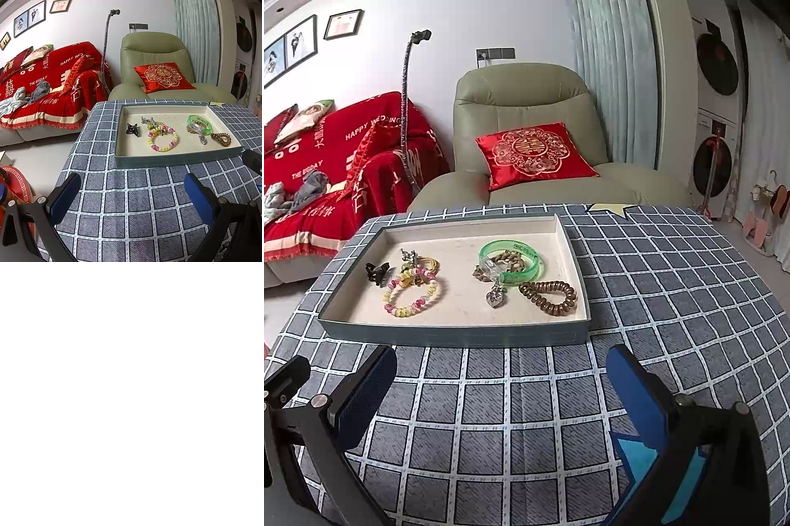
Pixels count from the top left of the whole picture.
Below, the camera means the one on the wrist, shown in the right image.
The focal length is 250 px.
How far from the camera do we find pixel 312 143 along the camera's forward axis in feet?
3.392

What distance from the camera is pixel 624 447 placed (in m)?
0.141

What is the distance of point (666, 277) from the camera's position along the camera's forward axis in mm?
299

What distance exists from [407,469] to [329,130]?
1802mm

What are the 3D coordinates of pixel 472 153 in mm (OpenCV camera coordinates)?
(-249, -521, 1083)

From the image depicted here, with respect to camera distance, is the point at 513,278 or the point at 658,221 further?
the point at 658,221

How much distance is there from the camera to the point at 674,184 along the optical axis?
0.764 m

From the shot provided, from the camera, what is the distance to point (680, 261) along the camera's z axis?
1.076 feet

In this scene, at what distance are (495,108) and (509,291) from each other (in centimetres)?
113.7

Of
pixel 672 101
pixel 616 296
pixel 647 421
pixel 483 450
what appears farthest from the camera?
pixel 672 101

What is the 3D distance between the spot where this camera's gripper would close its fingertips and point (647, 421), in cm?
8.3

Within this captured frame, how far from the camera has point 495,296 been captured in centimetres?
26.8

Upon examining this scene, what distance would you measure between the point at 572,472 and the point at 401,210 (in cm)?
92.7

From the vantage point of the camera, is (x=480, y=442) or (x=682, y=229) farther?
(x=682, y=229)

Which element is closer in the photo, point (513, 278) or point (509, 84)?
point (513, 278)

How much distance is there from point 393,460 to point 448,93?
5.953 ft

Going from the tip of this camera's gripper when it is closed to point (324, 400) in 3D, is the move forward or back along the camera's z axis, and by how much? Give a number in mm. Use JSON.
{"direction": "back", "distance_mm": 75}

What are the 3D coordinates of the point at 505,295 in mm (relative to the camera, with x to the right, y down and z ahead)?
(-23, 36, 276)

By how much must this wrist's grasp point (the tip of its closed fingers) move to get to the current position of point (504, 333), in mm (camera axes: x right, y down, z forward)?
(-6, 17, 81)

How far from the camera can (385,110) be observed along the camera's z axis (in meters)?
1.114

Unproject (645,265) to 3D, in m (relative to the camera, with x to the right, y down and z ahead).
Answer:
(0.167, 0.002, 0.321)

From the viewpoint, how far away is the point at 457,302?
26.7 centimetres

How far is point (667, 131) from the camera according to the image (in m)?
0.957

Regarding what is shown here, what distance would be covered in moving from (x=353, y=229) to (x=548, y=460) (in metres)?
1.038

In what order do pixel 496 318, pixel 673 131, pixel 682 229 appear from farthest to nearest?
pixel 673 131
pixel 682 229
pixel 496 318

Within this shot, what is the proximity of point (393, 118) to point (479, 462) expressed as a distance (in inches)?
63.69

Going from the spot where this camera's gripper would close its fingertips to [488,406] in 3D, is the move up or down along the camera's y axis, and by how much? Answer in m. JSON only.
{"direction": "down", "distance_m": 0.072}
